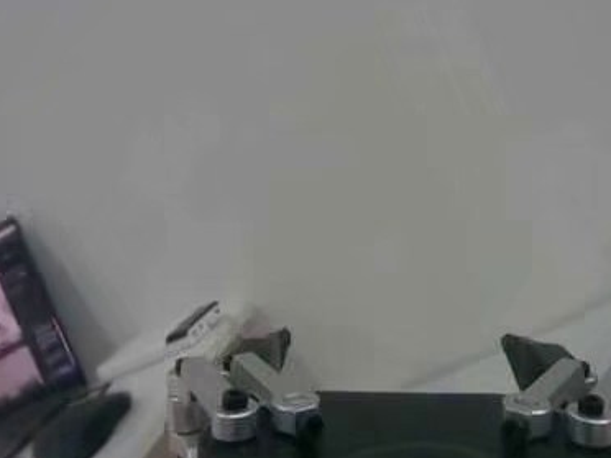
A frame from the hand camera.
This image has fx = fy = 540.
Input: How far would I have to move to get from the point at (188, 63) to the point at (250, 17) in a straight line, in m?
Output: 0.098
Input: What's the as-the-crow-flies distance from the point at (248, 27) to the point at (383, 186), in m?
Output: 0.248
Input: At what distance from the camera does the point at (250, 169) appear, in m?
Output: 0.693
Input: depth of the point at (383, 186)
(in m)
Output: 0.653
Input: I want to know how far the point at (289, 53) is from the point at (250, 169). (in m)
Output: 0.152
Input: Say the depth of the point at (248, 27). (in m)
Output: 0.647
